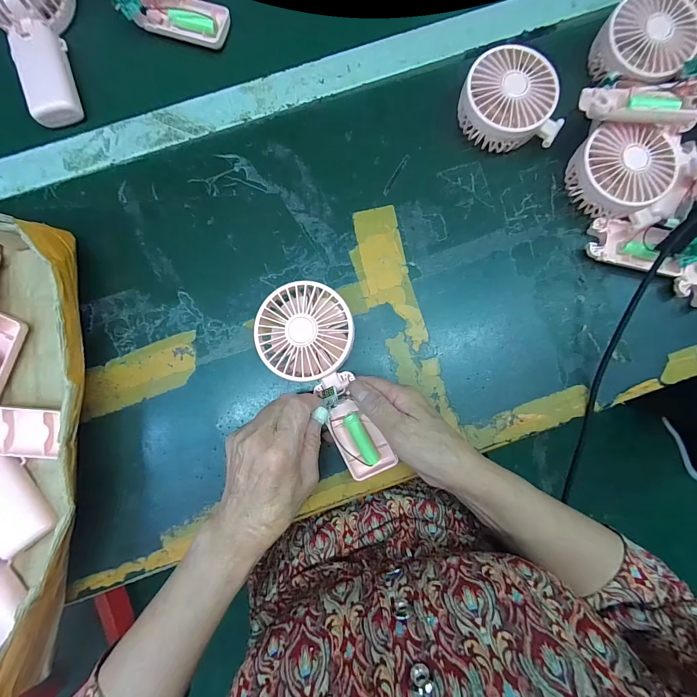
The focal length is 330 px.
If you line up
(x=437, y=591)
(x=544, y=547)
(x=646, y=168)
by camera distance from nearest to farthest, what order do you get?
(x=437, y=591) → (x=544, y=547) → (x=646, y=168)

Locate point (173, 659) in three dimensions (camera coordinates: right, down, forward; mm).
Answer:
(-119, 211, 223)

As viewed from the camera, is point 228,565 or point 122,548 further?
point 122,548

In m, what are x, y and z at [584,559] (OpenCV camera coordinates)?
(0.185, 0.166, 0.259)

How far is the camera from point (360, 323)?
333 millimetres

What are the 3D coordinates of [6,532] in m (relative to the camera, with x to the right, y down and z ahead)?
(-0.298, 0.161, 0.287)

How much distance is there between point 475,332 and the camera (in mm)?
333

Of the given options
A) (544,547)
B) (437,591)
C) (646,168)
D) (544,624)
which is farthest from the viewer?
(646,168)

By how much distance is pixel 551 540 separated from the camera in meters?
0.26

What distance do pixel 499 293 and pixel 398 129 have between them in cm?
20.4

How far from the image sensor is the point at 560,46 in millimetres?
364

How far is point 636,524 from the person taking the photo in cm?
122.6

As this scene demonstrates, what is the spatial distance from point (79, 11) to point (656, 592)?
762mm

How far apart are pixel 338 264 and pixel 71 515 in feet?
1.03

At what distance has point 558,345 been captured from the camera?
1.099ft

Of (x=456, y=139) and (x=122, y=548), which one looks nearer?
(x=122, y=548)

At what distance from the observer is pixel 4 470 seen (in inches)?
11.70

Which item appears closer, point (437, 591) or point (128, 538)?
point (437, 591)

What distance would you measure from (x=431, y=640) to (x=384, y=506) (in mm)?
133

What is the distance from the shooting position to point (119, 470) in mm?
318

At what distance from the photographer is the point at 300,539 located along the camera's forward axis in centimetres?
34.1

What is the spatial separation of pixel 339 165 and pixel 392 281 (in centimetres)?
13.6

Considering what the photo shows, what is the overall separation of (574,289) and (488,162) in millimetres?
162
